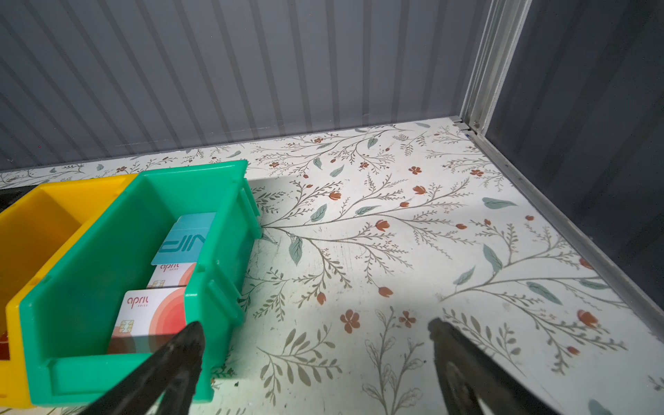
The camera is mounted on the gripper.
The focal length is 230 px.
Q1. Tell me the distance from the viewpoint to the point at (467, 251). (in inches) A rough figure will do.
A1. 9 inches

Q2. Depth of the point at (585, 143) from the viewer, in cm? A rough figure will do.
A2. 26 centimetres

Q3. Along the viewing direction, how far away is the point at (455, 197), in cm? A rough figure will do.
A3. 28 centimetres

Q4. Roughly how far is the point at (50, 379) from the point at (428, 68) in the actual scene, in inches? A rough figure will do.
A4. 21 inches

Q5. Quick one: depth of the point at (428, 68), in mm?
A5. 401 millimetres

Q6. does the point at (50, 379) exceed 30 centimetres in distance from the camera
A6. nope

